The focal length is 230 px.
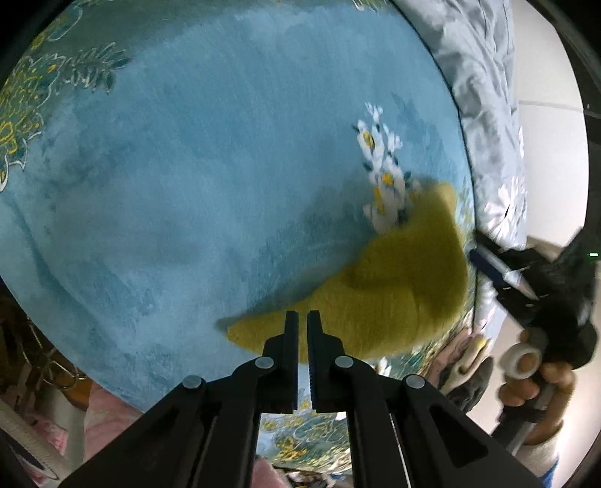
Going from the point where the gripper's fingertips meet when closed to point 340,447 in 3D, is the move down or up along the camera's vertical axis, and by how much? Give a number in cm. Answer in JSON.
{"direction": "down", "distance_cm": 47.1}

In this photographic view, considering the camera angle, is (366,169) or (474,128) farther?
(474,128)

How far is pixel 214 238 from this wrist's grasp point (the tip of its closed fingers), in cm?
13.7

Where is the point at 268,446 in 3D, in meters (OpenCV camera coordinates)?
(-0.058, 0.360, 0.324)

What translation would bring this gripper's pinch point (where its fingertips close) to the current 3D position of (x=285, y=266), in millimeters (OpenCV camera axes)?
(-16, -23, 139)

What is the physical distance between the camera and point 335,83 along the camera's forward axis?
0.23m

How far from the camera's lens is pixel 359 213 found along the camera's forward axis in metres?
0.30

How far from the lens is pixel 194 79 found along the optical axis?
16.6 cm

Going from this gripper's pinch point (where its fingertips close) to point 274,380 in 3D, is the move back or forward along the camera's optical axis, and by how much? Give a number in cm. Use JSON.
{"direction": "back", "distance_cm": 5.5}

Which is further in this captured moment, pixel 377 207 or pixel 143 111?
pixel 377 207

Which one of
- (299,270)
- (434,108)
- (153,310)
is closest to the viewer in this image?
(153,310)

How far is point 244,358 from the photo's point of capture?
0.27 m

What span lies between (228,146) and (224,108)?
0.145 feet

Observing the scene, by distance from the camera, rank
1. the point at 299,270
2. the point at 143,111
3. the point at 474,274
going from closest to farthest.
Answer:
the point at 143,111, the point at 299,270, the point at 474,274

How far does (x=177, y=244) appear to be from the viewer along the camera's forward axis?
0.21 metres

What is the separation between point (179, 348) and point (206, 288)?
85 mm

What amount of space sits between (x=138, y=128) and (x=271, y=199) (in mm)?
164

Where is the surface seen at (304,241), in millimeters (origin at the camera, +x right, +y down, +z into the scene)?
(5, -18, 272)

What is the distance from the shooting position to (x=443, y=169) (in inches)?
14.55

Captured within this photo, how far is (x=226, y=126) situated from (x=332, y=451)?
2.317 feet

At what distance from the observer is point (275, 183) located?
0.24 metres

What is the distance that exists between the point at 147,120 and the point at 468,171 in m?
0.62

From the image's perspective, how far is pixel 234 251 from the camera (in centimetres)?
23.7

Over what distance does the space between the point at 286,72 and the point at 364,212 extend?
0.685ft

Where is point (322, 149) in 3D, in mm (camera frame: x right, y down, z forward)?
(28, -128, 252)

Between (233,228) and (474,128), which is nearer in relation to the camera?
(233,228)

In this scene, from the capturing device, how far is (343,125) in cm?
25.6
